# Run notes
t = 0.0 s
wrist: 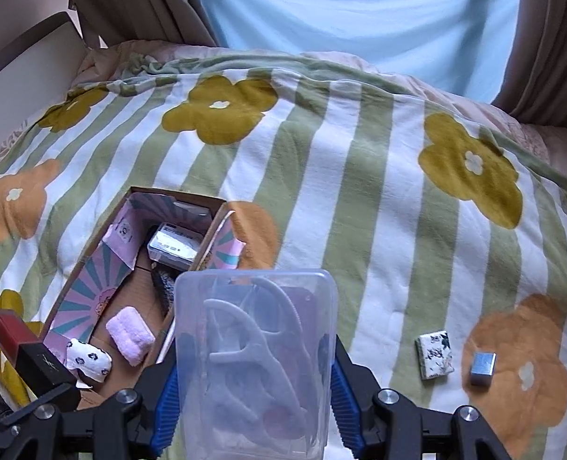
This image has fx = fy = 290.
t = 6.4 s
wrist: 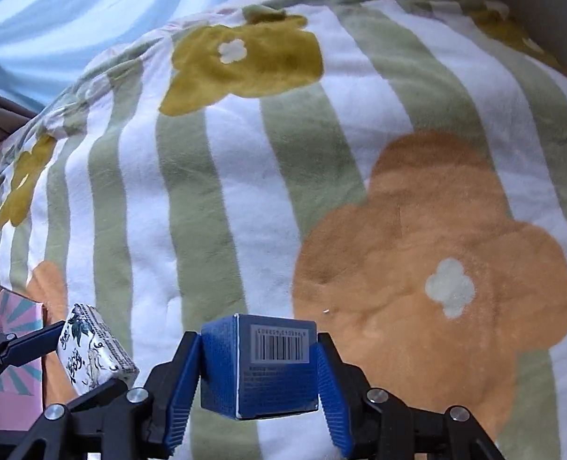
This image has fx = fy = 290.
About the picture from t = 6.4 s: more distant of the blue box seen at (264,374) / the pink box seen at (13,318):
the pink box
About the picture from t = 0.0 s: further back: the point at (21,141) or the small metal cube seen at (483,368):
the point at (21,141)
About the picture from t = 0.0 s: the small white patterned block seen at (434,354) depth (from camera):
0.319 meters
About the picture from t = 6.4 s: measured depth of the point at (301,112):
0.293 meters
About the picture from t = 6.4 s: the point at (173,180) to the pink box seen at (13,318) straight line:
0.324 meters
